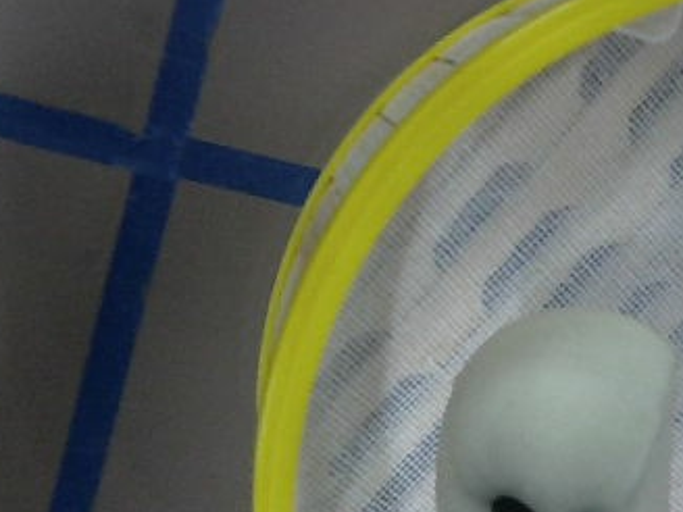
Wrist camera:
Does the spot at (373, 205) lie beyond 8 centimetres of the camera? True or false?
true
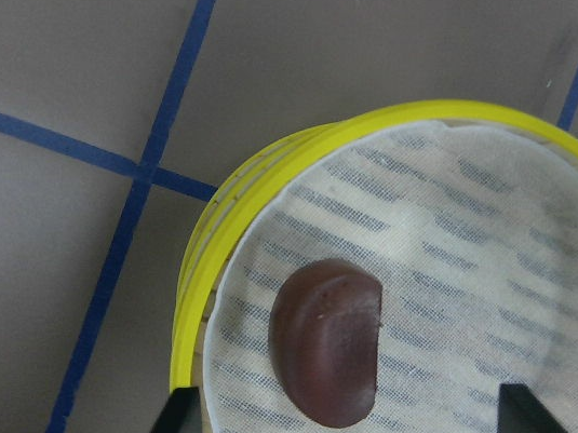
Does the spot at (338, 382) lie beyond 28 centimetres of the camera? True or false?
false
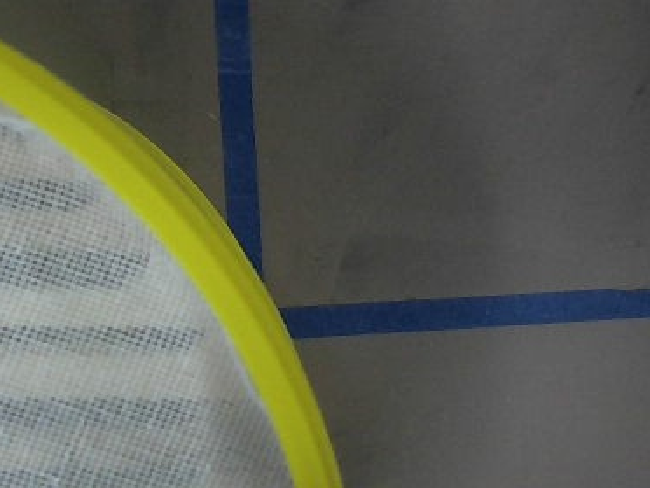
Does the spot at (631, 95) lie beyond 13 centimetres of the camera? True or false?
true
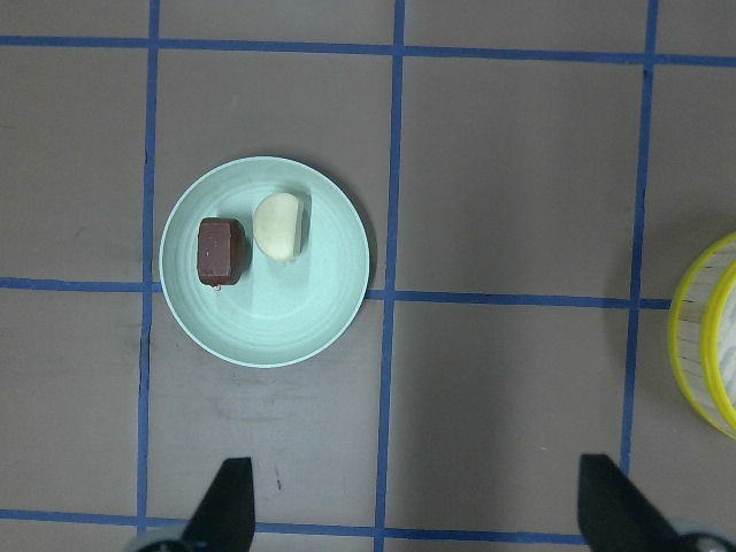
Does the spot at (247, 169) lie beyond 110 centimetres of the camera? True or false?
false
